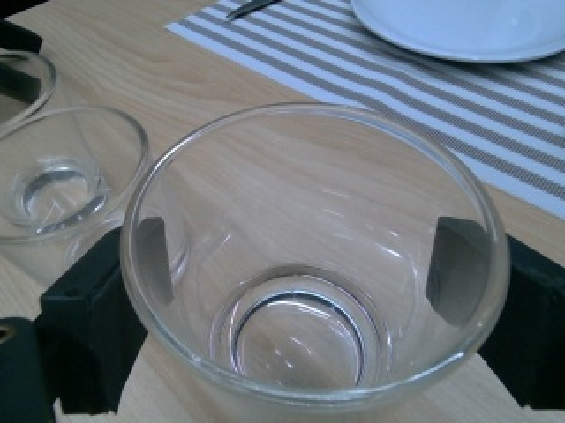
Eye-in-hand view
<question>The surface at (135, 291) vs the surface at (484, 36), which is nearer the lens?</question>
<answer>Looking at the surface at (135, 291) and the surface at (484, 36), the camera sits closer to the surface at (135, 291).</answer>
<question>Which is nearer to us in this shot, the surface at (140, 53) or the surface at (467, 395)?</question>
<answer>Between the surface at (467, 395) and the surface at (140, 53), the nearer to the camera turns out to be the surface at (467, 395).</answer>
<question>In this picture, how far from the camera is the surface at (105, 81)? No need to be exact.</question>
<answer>Measured from the camera, the surface at (105, 81) is 328 mm away.</answer>
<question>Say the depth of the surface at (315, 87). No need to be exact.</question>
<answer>Looking through the camera, the surface at (315, 87) is about 310 mm away.</answer>
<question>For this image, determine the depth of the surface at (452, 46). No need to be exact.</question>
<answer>The surface at (452, 46) appears at a camera distance of 329 mm.</answer>
